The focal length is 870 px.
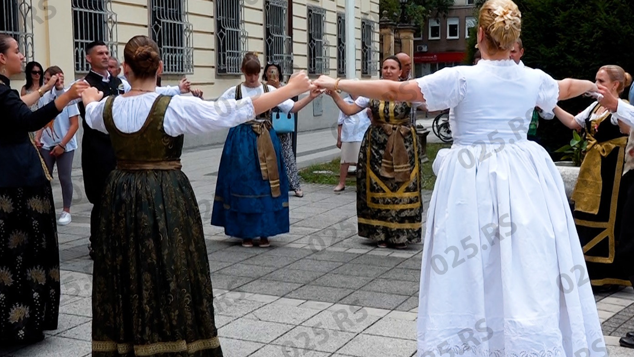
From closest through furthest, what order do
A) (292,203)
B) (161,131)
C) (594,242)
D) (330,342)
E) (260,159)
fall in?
(161,131) < (330,342) < (594,242) < (260,159) < (292,203)

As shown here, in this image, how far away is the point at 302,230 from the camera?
29.8 feet

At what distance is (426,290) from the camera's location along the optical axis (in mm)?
3946

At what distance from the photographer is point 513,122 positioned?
3929 mm

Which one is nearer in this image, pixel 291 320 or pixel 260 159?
pixel 291 320

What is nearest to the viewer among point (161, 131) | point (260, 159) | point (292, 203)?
point (161, 131)

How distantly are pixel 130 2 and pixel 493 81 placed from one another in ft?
41.2

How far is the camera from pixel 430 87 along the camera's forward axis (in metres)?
3.87

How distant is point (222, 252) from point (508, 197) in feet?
14.6

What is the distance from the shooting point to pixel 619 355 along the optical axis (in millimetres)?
4839

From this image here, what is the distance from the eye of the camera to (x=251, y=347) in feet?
16.3

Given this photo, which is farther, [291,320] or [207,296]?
[291,320]

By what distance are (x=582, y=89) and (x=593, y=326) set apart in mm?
1142

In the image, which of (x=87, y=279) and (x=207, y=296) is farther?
(x=87, y=279)

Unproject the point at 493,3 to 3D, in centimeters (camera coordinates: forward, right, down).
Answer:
(390, 79, -78)

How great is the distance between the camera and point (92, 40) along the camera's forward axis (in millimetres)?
14404

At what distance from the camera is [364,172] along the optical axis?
26.9 feet

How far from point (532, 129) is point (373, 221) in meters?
3.95

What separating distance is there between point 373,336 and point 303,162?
10.5 metres

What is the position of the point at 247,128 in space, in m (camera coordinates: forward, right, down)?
(8.15, -0.66, -0.47)

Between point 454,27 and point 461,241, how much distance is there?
185 ft

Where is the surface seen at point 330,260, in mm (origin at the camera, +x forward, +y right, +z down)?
(7515, 113, 713)

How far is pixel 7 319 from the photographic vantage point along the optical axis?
4846mm
